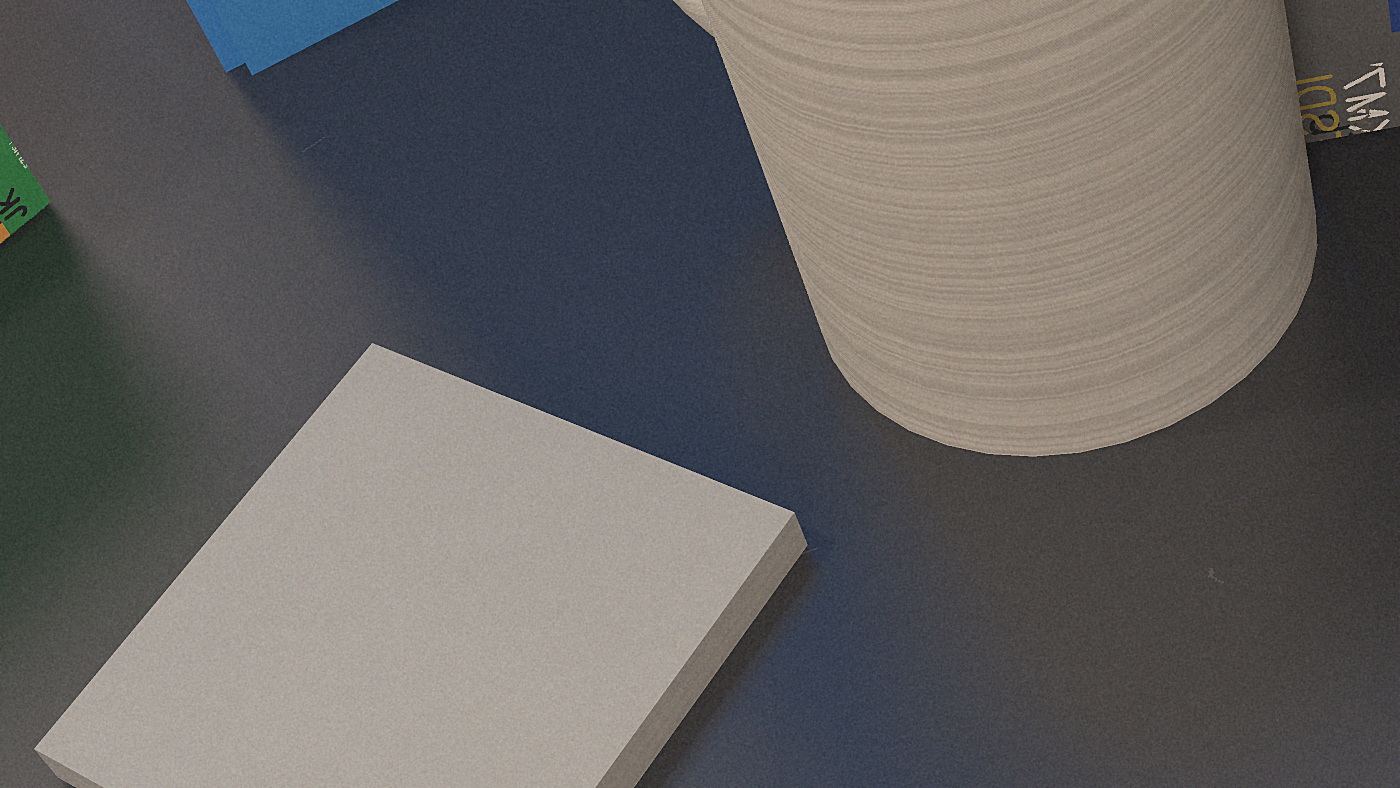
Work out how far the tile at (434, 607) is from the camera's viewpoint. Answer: 36.5 cm
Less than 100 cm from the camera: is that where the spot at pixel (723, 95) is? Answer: Yes
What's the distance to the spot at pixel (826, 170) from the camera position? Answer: 33.3 cm
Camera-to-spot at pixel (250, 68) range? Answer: 45.3 cm
